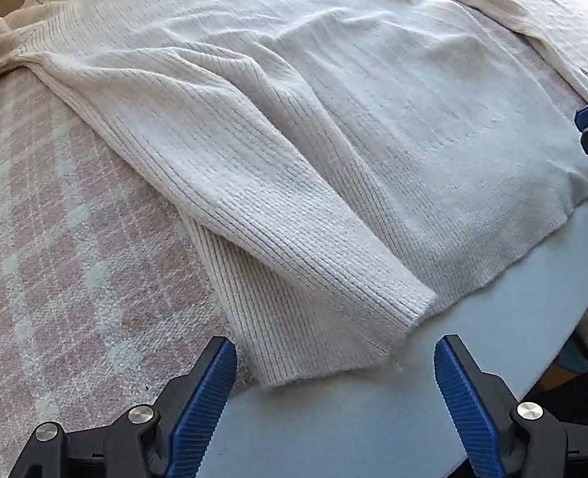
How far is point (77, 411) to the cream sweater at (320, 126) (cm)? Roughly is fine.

19 cm.

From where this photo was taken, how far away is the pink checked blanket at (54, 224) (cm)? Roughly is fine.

18 cm.

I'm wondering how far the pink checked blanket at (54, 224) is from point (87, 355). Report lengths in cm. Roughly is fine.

8 cm.

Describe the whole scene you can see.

A cream ribbed long-sleeved top is spread out on a pale surface, with one sleeve lying folded toward me. A pinkish-grey checked cloth is to the left, partly under the top. My black and blue gripper fingers show along the bottom edge.

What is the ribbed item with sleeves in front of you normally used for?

Wearing on the upper body

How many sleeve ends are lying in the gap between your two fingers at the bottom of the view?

There is one sleeve end between my fingers.

